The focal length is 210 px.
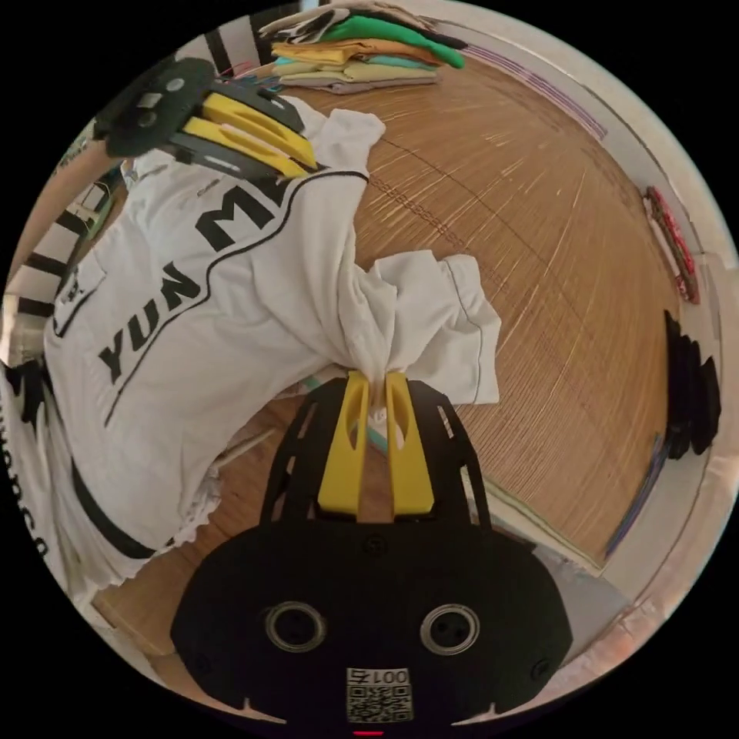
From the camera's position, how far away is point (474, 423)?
0.718ft

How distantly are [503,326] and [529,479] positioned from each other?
0.697 feet

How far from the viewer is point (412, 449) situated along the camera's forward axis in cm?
7.5

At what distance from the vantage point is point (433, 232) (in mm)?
210

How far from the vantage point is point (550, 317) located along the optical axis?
0.739 feet

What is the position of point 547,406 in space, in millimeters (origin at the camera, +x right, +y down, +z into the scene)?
(236, 41, 228)

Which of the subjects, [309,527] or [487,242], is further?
[487,242]

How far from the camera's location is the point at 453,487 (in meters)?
0.062

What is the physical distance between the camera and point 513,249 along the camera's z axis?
220mm

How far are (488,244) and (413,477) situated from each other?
282 mm

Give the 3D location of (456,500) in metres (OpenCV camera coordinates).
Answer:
(0.027, 0.039, 0.058)

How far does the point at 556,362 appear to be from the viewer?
22.8 centimetres

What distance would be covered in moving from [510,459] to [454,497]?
0.235 m

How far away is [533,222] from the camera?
22.3 cm

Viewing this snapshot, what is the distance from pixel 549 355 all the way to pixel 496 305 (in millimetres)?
105

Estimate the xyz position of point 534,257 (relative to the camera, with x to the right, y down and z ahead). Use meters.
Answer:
(0.231, -0.166, 0.223)

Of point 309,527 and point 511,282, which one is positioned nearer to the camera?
point 309,527

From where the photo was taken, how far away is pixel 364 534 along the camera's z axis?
0.046 meters

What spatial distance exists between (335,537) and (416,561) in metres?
0.021

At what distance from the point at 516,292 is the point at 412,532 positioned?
28.2 cm
